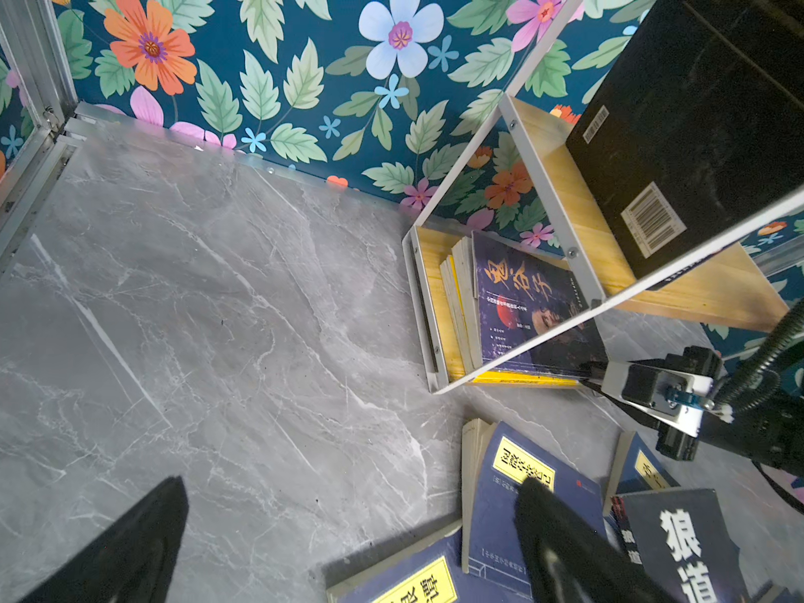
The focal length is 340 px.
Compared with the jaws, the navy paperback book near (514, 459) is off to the right.
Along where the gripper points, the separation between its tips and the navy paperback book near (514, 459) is 0.179 m.
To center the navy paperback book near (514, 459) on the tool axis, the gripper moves 0.169 m to the right and 0.199 m down.
